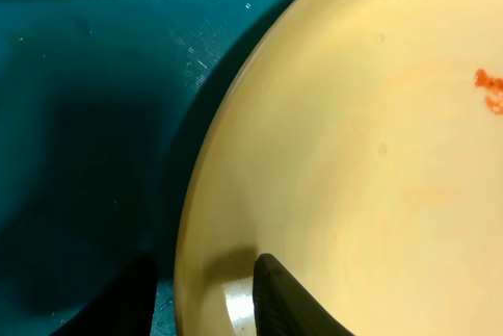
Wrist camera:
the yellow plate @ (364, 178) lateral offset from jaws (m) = right 0.050
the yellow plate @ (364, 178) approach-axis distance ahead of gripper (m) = 0.019
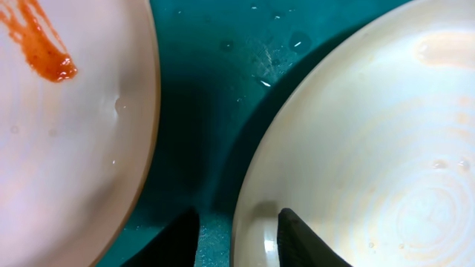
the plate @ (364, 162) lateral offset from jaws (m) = right 0.055
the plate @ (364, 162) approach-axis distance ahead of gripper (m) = 0.017
